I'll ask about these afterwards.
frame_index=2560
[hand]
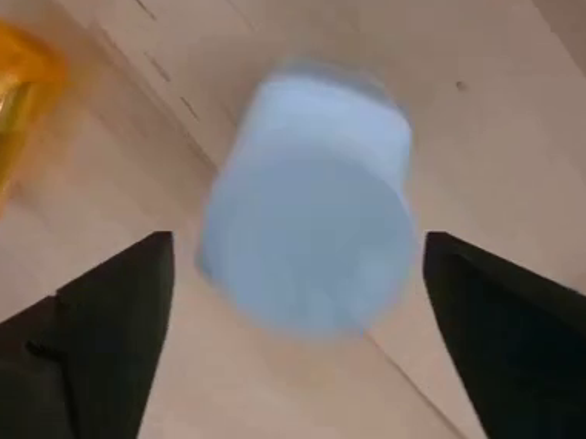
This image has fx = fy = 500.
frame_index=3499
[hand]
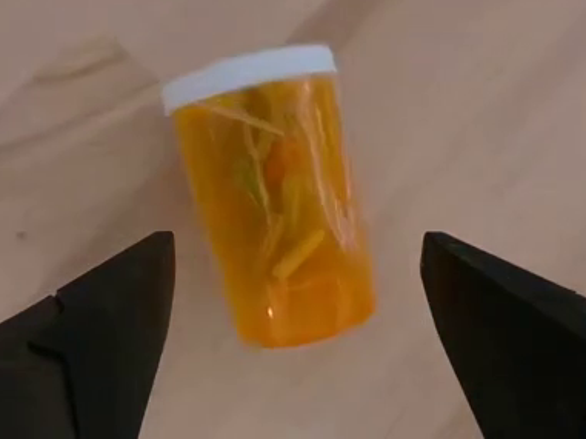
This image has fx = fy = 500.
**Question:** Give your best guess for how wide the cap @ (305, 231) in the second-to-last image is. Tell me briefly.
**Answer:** Just about 0.040 m.

